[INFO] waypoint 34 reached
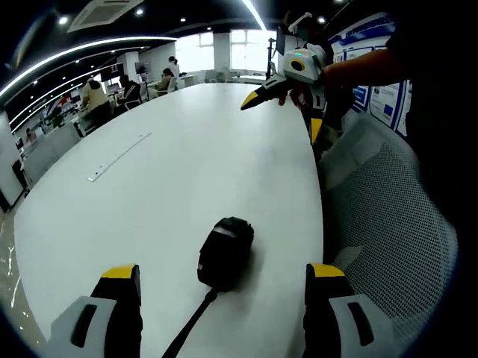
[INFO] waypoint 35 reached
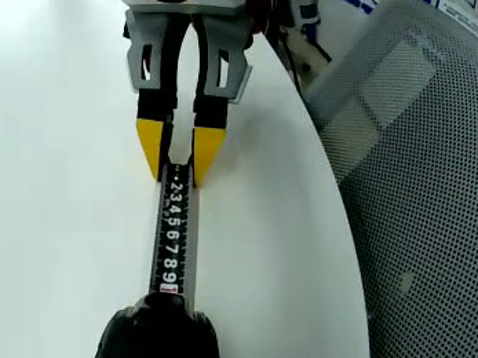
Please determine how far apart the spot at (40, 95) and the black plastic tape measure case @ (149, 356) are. 345 millimeters
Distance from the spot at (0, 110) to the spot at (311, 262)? 376 millimeters
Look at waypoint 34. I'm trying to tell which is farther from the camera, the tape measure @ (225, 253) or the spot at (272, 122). the spot at (272, 122)
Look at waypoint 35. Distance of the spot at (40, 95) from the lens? 291 millimeters
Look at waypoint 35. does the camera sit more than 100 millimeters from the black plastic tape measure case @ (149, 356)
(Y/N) N
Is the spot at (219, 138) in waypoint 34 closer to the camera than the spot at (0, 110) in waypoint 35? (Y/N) N
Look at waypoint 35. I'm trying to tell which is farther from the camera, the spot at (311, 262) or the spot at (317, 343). the spot at (311, 262)
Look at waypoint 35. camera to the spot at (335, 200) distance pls 251 millimeters
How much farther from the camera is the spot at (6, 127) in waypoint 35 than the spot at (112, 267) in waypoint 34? 59 millimeters
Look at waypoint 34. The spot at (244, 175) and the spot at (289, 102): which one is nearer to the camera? the spot at (244, 175)
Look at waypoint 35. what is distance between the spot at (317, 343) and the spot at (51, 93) 375 millimeters
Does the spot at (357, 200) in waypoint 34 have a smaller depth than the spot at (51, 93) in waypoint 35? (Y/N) Y
